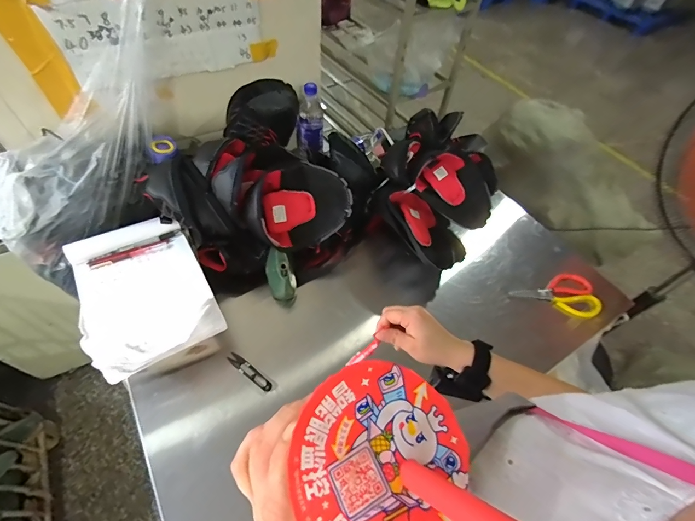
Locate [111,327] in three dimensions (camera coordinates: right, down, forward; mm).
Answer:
(-387, 110, 560)

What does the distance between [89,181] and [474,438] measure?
70.4cm

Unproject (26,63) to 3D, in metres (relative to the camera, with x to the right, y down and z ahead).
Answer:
(-0.522, -0.321, 0.555)

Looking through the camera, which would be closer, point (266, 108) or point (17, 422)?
point (266, 108)

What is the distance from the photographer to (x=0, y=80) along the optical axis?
55.1 cm

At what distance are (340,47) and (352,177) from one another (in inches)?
32.02

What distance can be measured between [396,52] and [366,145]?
324mm

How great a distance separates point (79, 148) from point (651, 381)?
1947mm

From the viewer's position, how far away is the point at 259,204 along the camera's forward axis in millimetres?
640

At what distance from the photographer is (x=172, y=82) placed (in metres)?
0.674

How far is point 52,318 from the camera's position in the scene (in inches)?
42.54

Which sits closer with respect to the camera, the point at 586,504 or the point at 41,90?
the point at 586,504

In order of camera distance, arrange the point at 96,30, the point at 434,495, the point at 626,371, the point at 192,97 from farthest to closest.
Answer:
the point at 626,371
the point at 192,97
the point at 96,30
the point at 434,495

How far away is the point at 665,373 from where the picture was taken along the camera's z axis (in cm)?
135.9

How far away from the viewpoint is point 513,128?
144.1cm

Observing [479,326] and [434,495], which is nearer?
[434,495]

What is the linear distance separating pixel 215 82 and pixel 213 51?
6.0cm

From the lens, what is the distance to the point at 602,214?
1.333 m

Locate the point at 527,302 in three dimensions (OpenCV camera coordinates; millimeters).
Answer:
(410, 97, 778)

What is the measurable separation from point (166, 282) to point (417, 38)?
1.000 m

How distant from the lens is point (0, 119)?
0.587m

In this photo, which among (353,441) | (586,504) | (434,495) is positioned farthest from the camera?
(586,504)

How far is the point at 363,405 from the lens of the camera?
170mm
